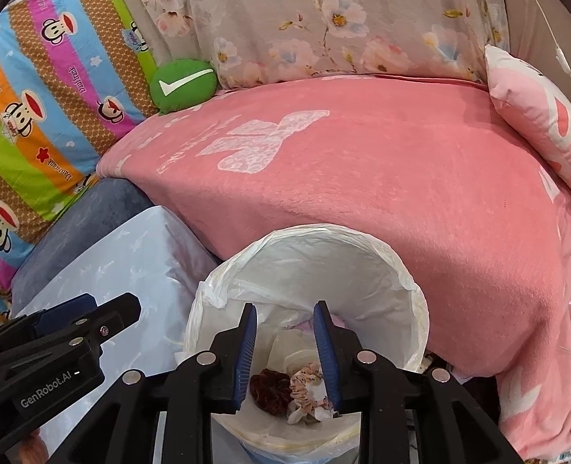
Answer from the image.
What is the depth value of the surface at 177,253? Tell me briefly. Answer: The z-distance from the camera to the surface at 177,253 is 39.5 centimetres.
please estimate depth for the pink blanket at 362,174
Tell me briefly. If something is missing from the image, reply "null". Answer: From the lens, the pink blanket at 362,174 is about 32.2 centimetres away.
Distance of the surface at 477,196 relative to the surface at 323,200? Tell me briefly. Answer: The surface at 323,200 and the surface at 477,196 are 20.4 centimetres apart.
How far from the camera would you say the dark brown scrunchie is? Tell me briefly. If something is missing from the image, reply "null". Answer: From the viewpoint of this photo, the dark brown scrunchie is 30.7 centimetres away.
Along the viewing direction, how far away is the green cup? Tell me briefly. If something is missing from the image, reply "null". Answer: null
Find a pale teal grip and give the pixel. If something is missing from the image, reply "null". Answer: null
